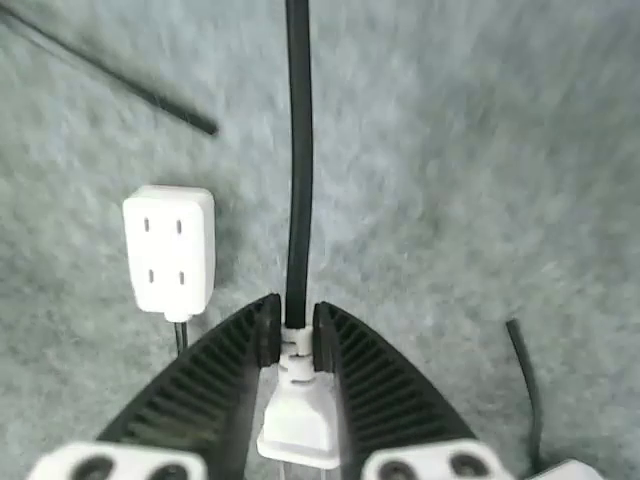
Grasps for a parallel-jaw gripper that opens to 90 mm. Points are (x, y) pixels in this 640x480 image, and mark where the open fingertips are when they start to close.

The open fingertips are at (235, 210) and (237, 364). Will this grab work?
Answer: No

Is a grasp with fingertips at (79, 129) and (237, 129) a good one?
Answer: No

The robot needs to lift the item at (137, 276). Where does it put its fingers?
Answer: [[118, 254], [242, 258]]

